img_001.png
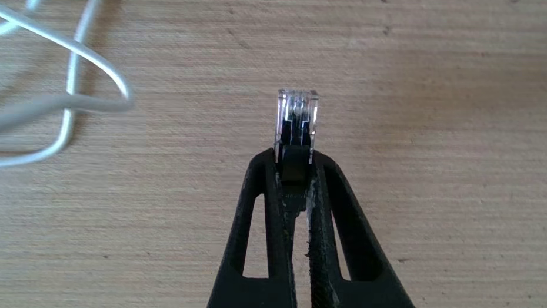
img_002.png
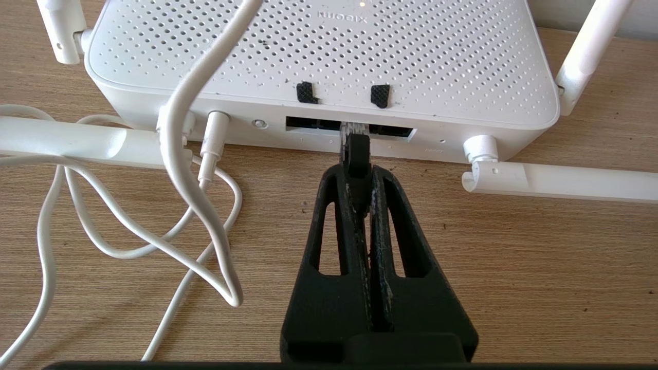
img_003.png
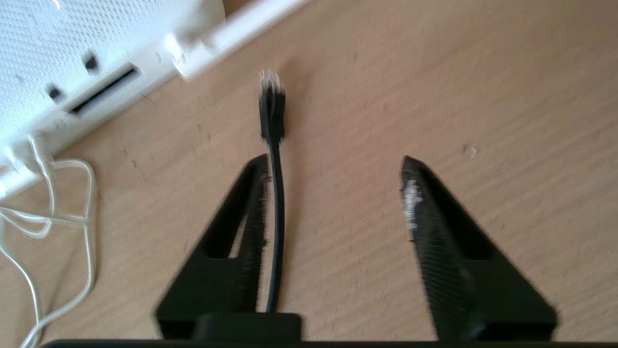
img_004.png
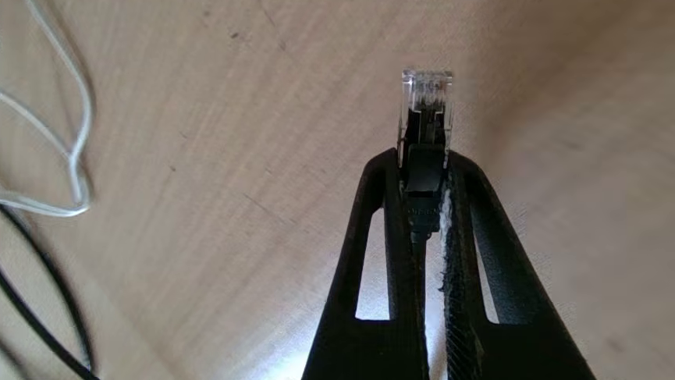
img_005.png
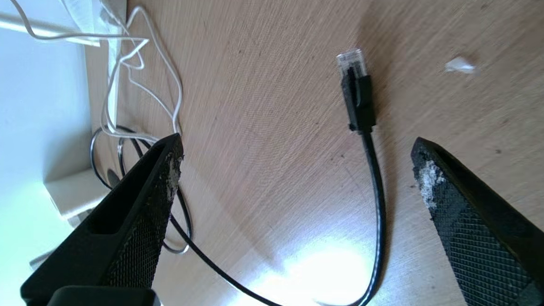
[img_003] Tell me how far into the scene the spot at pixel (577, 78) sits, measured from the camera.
Estimated at 17.5 cm.

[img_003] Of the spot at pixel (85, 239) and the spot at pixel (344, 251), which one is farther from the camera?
The farther one is the spot at pixel (85, 239).

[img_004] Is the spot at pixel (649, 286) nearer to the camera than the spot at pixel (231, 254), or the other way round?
The spot at pixel (649, 286) is nearer.

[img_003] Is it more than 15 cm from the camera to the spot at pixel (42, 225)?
yes

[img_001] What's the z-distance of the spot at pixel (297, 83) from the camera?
15.7 cm or so.

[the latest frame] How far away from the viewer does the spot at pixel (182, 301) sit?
Roughly 60.8 cm from the viewpoint.

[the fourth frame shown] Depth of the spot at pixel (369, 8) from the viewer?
Roughly 14.3 cm.

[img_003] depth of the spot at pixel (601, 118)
The camera is 16.9 cm from the spot at pixel (601, 118).

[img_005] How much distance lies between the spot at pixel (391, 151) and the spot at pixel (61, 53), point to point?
Estimated: 42.5 cm.

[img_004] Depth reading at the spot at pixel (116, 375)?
I'd say 35.1 cm.

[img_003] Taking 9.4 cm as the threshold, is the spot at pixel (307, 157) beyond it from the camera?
yes

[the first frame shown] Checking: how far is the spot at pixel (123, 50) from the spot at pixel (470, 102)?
I'd say 14.5 cm.

